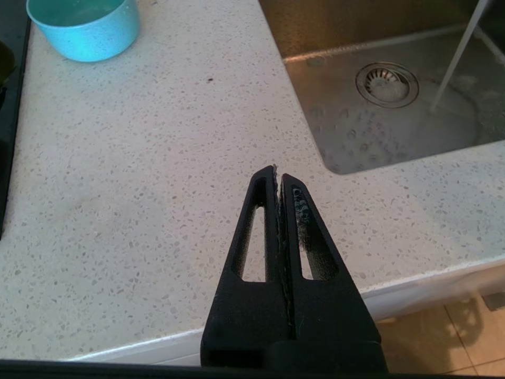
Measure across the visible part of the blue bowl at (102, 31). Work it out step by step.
Physical span ≈ 9.9 cm
Edge pixels: (41, 31), (139, 31)
Apparent span = 139 − 41 = 98 px
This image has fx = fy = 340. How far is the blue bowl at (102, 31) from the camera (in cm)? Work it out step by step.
Depth = focal length × physical span ÷ apparent span = 340 × 9.9 ÷ 98 = 34.3 cm
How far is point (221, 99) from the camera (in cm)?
35.8
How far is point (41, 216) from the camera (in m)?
0.302
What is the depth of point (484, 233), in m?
0.273
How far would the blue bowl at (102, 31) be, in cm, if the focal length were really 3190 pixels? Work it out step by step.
Depth = focal length × physical span ÷ apparent span = 3190 × 9.9 ÷ 98 = 322.3 cm
